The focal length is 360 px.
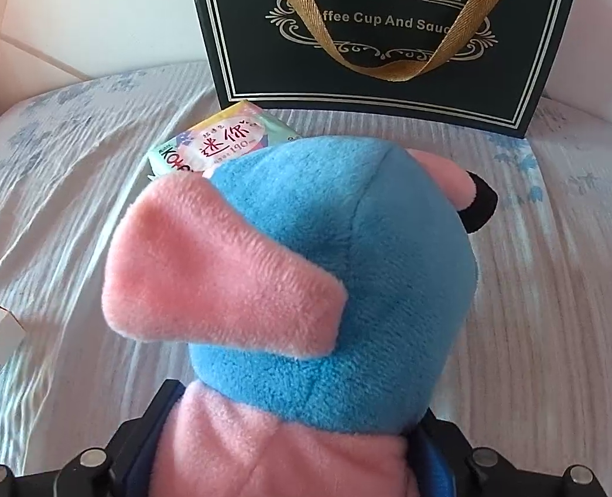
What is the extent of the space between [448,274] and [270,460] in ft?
0.202

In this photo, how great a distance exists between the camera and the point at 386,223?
8.1 centimetres

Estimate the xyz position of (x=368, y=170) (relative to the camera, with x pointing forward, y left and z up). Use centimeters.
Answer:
(8.6, -1.5, 1.9)

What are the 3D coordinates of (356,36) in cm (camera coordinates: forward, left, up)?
(23.2, -3.9, 15.8)

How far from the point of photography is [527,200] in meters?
0.239

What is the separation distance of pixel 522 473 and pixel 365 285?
6.3 cm

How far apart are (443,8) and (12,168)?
0.446 meters

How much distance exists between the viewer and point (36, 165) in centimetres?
29.7

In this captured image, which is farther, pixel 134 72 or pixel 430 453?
pixel 134 72

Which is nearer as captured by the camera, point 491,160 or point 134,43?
point 491,160

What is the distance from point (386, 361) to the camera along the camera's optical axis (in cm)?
7.8

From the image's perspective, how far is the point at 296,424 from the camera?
77 millimetres

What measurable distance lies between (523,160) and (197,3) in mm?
289

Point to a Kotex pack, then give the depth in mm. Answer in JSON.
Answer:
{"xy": [222, 143], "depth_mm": 209}

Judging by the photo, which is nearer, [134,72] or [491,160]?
[491,160]

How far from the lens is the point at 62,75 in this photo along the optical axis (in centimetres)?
40.3

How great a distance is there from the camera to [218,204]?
2.89 inches

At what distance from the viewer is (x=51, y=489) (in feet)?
0.179

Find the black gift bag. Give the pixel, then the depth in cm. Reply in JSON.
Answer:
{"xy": [379, 14], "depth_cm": 21.4}
